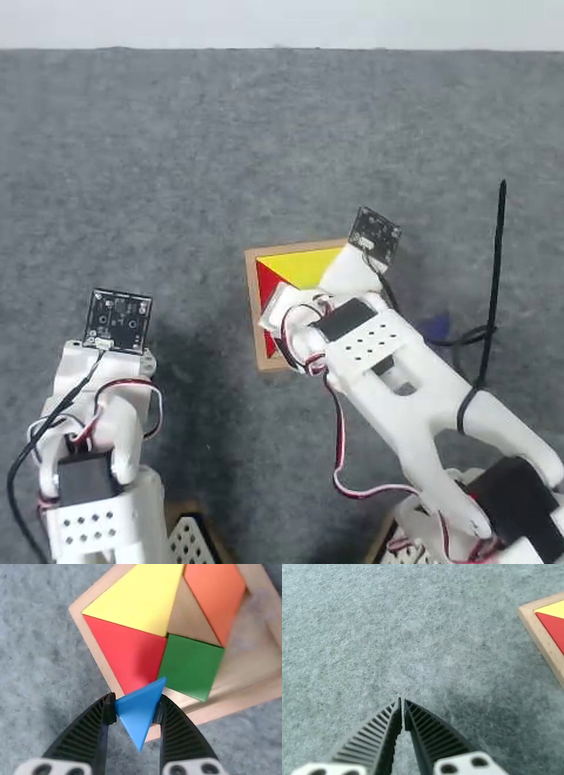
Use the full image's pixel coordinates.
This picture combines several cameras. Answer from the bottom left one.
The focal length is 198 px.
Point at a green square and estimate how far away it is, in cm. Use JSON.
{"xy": [192, 664], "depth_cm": 12.6}
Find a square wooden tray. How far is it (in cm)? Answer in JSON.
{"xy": [220, 707], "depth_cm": 12.5}
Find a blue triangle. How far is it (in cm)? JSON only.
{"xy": [138, 715], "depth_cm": 11.7}
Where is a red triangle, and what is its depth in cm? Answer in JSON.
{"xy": [132, 654], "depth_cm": 14.2}
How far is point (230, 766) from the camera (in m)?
0.138
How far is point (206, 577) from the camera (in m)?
0.114
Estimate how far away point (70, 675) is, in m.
0.176
